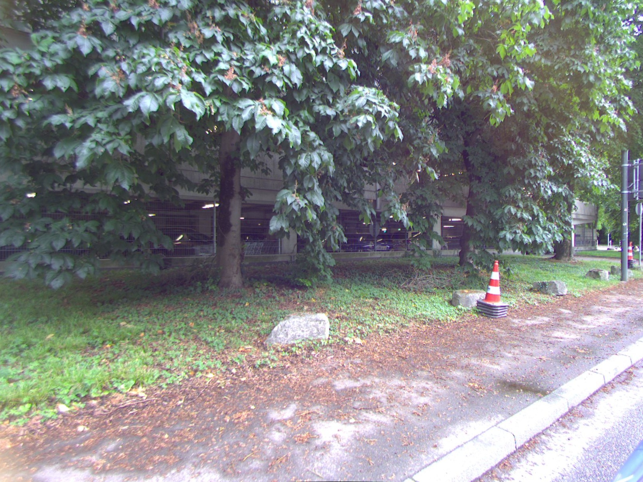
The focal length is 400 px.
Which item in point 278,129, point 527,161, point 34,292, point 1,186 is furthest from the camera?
point 527,161

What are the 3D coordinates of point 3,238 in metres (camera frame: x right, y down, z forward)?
(-3.29, -0.02, 4.28)

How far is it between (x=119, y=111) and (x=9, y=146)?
6.15ft

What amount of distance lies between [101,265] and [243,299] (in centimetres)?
220

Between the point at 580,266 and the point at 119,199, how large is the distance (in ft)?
53.4

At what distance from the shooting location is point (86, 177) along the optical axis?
32.2 ft

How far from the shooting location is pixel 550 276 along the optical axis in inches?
446

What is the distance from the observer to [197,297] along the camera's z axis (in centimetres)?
647

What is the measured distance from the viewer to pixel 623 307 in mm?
7742

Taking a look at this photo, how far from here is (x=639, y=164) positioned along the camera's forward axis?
12621 mm

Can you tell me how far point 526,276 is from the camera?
36.7ft

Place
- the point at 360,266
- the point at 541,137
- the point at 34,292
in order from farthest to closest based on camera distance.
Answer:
the point at 360,266 → the point at 541,137 → the point at 34,292

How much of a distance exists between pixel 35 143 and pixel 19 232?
92cm

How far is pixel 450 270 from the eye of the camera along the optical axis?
1132cm

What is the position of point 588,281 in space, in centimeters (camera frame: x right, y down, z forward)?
(763, 113, 1107)

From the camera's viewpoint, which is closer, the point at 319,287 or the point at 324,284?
the point at 319,287

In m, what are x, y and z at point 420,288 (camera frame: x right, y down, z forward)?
(2.25, 1.02, 8.93)

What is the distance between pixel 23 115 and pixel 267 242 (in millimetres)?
8717

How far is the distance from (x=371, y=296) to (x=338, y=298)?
89 centimetres

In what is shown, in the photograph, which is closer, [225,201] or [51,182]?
[51,182]

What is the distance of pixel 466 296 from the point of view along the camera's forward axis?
23.7 feet

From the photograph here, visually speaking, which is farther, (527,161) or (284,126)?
(527,161)

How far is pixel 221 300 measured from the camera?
20.7 ft
